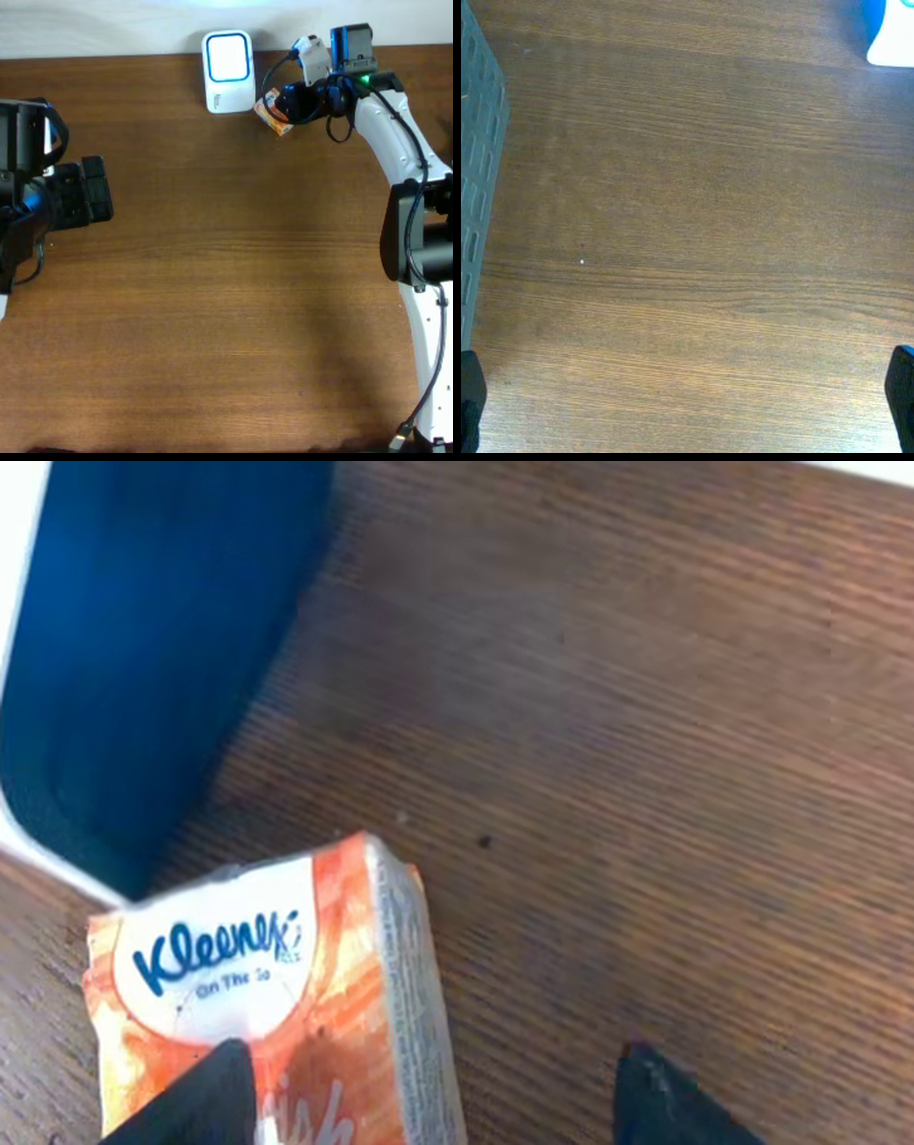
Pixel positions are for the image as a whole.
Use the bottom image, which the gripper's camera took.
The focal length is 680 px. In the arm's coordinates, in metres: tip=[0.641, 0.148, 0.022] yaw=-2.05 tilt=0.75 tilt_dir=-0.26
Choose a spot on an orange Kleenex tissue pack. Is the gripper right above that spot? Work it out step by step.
Orange Kleenex tissue pack: pixel (286, 989)
Going straight down, the gripper lands at: (424, 1078)
Gap right in the image: about -0.019 m
Gap up in the image: about 0.012 m
Image right, in the arm's axes = (cos(yaw), sin(yaw)) = (cos(-2.05), sin(-2.05)) = (-0.461, -0.887)
Image up, in the arm's axes = (-sin(yaw), cos(yaw)) = (0.887, -0.461)
Move = gap right * image right + gap up * image up = -0.019 * (-0.461, -0.887) + 0.012 * (0.887, -0.461) = (0.019, 0.011) m
Goal = tip + move = (0.641, 0.148) + (0.019, 0.011) = (0.660, 0.159) m
Length of the move = sqrt(0.019^2 + 0.011^2) = 0.022 m
Lined up (within 0.02 m)? 0.022 >= 0.02, so no
